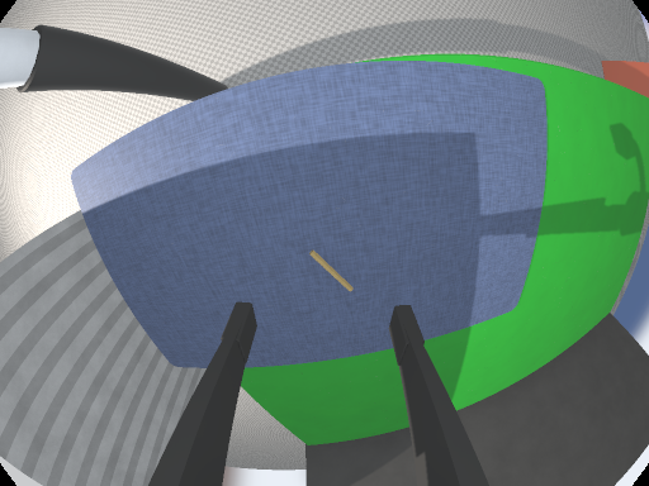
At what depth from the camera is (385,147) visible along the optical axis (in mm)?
175

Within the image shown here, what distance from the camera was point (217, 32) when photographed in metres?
0.61

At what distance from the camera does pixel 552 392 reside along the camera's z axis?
339 millimetres

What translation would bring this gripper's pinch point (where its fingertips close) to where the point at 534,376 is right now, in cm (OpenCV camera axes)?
(55.7, 31.2, 27.3)

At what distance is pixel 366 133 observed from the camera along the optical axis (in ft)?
0.56

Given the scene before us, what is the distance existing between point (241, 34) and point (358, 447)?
1.33 meters

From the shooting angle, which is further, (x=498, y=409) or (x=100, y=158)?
(x=498, y=409)

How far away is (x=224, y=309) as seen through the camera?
0.779 feet

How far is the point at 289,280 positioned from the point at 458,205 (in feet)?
0.56

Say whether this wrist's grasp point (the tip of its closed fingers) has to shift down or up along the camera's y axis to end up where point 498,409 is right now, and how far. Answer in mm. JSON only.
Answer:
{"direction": "down", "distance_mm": 363}

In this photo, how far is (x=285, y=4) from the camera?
586 millimetres

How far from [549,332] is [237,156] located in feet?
2.00

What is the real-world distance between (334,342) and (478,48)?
121.0cm

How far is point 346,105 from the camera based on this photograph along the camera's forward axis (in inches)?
6.30

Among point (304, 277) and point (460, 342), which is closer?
point (304, 277)

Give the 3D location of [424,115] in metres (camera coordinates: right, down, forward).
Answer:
(0.079, -0.101, 0.164)

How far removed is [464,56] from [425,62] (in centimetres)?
4.3

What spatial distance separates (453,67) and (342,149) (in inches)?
4.78

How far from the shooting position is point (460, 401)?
0.40 m

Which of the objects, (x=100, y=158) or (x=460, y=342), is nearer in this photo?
(x=100, y=158)

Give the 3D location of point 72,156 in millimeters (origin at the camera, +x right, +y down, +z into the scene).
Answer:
(-1325, -457, 731)

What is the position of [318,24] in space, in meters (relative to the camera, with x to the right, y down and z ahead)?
(-0.021, -0.795, 0.636)

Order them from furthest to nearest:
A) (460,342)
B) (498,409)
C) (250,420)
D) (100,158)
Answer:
(250,420) → (498,409) → (460,342) → (100,158)

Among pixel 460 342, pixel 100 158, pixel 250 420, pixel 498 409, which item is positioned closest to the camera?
pixel 100 158

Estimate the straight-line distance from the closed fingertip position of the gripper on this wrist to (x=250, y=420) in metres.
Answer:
2.47

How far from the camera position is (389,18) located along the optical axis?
0.62 m

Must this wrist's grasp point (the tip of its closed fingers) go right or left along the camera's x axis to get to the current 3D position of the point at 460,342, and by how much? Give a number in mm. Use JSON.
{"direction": "right", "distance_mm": 195}
